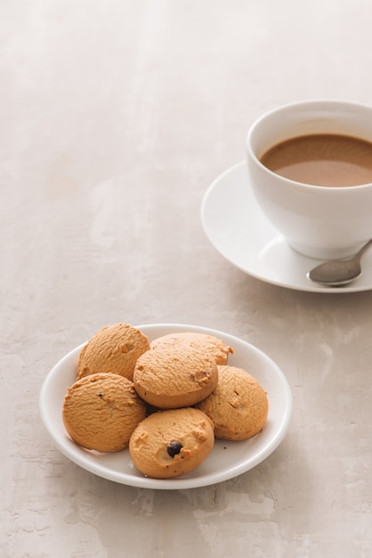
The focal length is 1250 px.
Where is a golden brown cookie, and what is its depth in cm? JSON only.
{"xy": [172, 442], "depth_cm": 74.7}
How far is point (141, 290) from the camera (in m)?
0.963
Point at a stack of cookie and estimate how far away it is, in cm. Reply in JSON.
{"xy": [161, 398], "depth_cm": 76.6}
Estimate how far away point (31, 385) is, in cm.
87.0
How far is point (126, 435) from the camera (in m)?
0.772
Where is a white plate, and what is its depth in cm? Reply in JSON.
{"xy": [221, 452], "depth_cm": 77.7}
